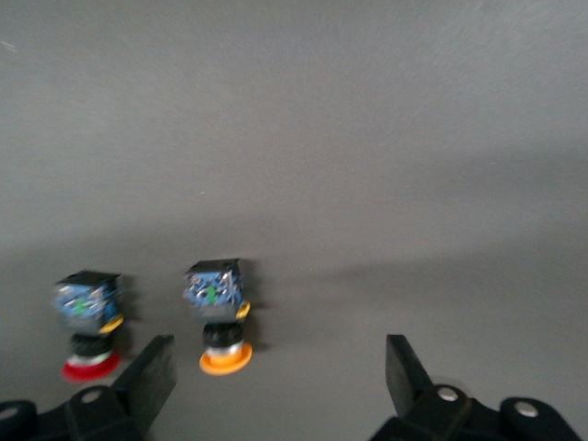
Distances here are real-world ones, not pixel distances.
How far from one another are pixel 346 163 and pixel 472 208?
0.314ft

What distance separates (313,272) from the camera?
0.908ft

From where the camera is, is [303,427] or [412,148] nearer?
[412,148]

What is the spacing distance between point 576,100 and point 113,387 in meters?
0.300

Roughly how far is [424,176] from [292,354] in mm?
175

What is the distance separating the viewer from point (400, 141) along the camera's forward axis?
0.247 m

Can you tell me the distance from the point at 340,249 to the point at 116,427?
0.661 feet

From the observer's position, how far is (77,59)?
0.249m

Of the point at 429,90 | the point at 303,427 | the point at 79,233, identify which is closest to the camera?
the point at 429,90

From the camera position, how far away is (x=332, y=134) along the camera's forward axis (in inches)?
9.83

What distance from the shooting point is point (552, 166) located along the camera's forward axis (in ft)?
0.795

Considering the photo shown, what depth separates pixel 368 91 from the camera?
0.240 meters

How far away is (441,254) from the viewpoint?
0.265 m

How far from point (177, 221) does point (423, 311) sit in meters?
0.202

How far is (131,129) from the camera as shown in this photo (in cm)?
26.0

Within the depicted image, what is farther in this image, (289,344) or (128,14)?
(289,344)

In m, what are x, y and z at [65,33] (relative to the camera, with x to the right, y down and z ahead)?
(-0.156, -0.128, 0.246)

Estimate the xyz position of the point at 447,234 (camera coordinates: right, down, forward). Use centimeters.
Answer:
(11.2, 1.1, 26.1)

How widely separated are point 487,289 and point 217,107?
0.240 m

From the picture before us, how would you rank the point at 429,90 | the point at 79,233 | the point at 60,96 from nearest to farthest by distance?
the point at 429,90
the point at 60,96
the point at 79,233

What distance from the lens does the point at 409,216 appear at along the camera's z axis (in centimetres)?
26.0

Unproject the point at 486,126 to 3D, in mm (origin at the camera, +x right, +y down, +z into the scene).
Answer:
(130, -64, 240)

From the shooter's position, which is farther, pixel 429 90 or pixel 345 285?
pixel 345 285
